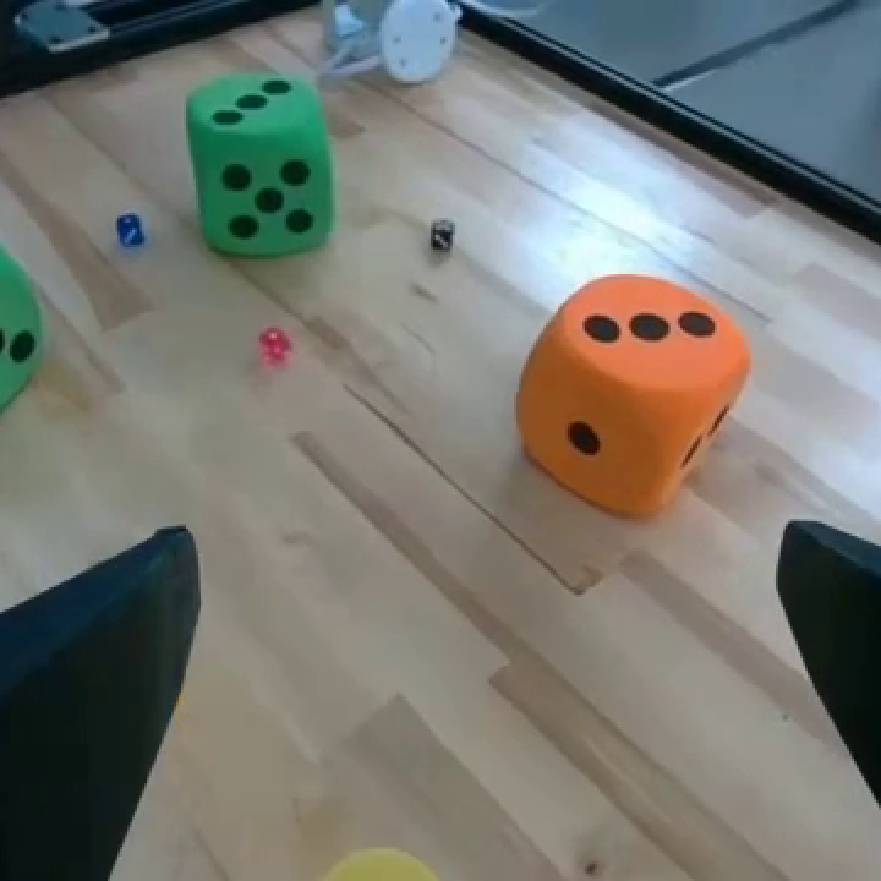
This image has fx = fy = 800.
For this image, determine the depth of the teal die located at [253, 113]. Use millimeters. About 448 millimeters from the camera.
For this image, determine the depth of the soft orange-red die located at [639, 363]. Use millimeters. About 335 millimeters from the camera.
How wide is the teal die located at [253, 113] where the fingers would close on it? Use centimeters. 7.7 centimeters or so.
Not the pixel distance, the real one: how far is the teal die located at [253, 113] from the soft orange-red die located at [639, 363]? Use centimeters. ~26.6 centimeters
